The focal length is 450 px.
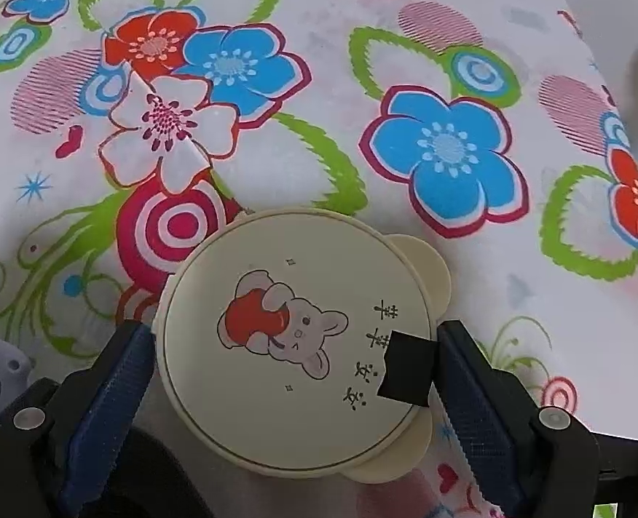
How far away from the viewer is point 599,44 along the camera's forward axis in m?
0.509

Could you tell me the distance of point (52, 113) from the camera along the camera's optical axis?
7.22 inches

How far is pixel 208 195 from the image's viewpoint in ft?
0.563

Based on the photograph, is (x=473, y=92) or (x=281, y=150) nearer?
(x=281, y=150)

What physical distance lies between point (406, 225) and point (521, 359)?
0.227 ft

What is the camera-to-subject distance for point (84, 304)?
0.484ft

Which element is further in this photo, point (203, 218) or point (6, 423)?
point (203, 218)

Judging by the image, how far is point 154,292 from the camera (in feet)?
0.500

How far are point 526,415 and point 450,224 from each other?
108 mm

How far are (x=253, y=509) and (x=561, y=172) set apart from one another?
0.197 m

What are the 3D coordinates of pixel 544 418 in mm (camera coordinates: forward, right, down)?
(75, 44, 32)

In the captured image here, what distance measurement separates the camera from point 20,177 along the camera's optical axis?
167mm

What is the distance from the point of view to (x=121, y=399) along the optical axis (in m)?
0.092

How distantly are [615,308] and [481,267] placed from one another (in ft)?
0.229

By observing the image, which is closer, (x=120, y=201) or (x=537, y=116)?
(x=120, y=201)

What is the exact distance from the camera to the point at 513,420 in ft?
0.253

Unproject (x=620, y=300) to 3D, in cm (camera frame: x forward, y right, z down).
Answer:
(16.8, 13.5, 2.2)
